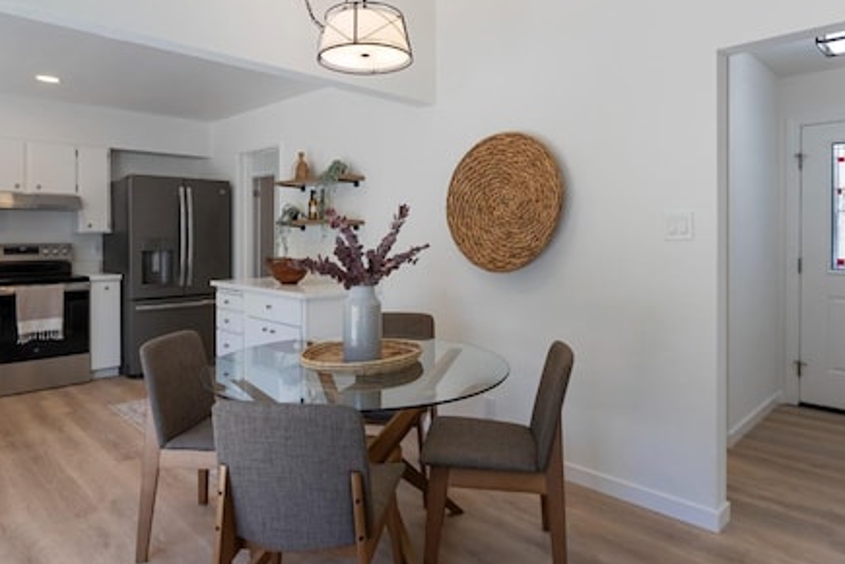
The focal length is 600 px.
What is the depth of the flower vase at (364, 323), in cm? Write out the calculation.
Edges: (361, 284), (361, 362)
Real size ≈ 29.1 cm
Size in the image = 362 - 284 = 78 px
Depth = focal length · real size / size in the image = 600 · 29.1 / 78 = 223.8 cm
